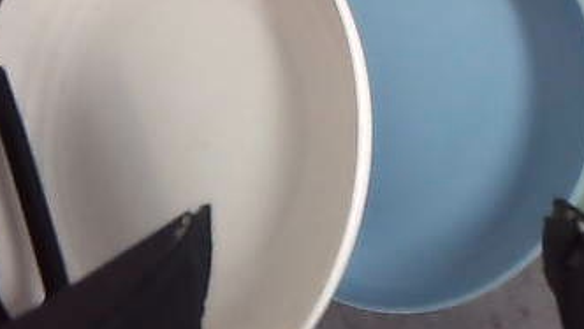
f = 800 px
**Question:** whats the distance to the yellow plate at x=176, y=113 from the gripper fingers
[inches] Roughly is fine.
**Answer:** about 8 inches

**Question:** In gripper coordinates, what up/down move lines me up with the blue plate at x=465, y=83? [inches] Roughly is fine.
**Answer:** down 3 inches

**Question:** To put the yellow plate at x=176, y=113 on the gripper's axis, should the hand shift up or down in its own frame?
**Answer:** down

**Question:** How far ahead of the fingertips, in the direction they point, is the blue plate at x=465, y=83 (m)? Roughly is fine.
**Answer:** about 0.24 meters

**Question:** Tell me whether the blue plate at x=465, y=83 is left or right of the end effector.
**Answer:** right

